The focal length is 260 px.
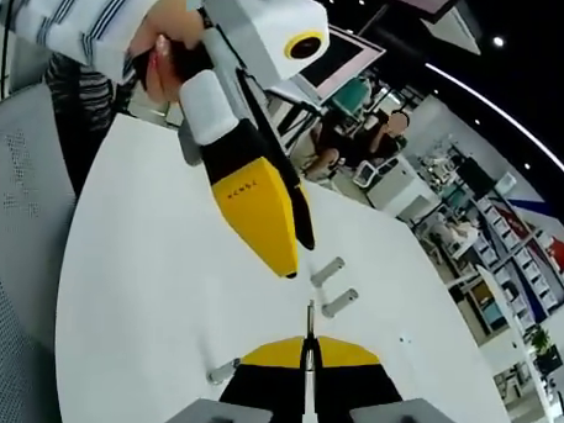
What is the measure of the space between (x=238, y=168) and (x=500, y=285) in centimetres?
519.0

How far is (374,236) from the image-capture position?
30.30 inches

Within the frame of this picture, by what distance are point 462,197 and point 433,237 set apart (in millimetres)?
851

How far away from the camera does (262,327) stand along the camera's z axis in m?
0.318

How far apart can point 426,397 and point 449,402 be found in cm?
11.9

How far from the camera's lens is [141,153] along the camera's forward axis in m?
0.405

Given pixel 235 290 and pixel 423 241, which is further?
pixel 423 241

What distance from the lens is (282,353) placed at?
0.304ft

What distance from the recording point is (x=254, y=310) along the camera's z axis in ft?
1.088

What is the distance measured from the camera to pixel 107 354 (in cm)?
18.1

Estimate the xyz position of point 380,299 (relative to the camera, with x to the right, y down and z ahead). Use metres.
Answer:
(0.222, 0.197, 0.538)

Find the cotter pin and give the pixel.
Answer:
[309,318]

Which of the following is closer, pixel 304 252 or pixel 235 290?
pixel 235 290

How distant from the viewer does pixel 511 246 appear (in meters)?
3.345

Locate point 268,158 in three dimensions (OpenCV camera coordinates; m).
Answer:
(-0.007, -0.026, 0.127)

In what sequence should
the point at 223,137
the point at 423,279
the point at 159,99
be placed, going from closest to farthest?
the point at 223,137 → the point at 159,99 → the point at 423,279

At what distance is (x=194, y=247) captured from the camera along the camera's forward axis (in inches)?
13.63

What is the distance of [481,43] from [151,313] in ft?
12.601
